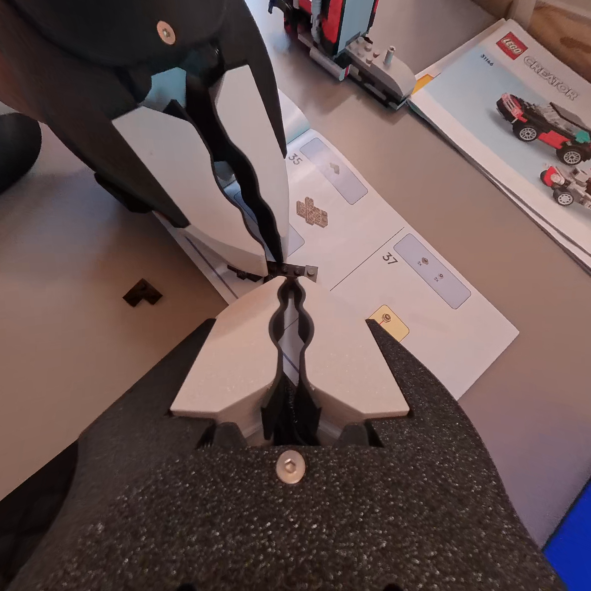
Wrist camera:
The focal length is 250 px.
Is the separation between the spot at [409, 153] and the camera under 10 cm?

No.

